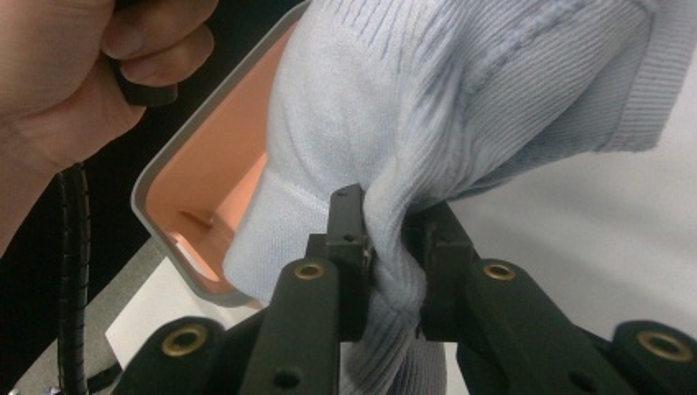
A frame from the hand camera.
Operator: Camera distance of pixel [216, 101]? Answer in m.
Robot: 0.347 m
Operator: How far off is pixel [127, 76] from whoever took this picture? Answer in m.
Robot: 0.136 m
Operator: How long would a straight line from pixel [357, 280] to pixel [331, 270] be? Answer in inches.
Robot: 0.3 in
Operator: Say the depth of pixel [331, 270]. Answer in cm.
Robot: 7.1 cm
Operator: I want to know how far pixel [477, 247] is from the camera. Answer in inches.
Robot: 10.0 in
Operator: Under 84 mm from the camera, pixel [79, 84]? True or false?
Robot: false
